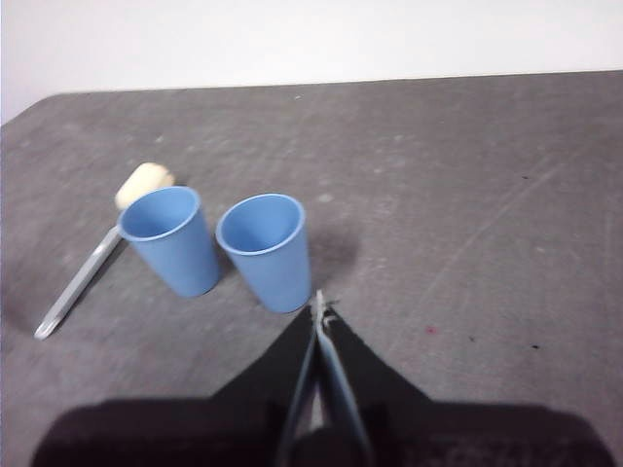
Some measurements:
Sweeping your gaze up the frame from its lower edge, which would you notice first, the cup @ (x=163, y=224) or the handle @ (x=53, y=318)?

The handle.

Would the handle @ (x=53, y=318) have to shift left in the image to move horizontally toward the cup @ (x=163, y=224)?

No.

Discarding the one that sits higher in the picture, which of the cup @ (x=163, y=224) or the handle @ (x=53, y=318) is kept?

The handle.

Suppose this picture is shown in a mirrored, selfie-style preview. Does the handle @ (x=53, y=318) appear on the right or left side of the cup @ (x=163, y=224)?

Right.

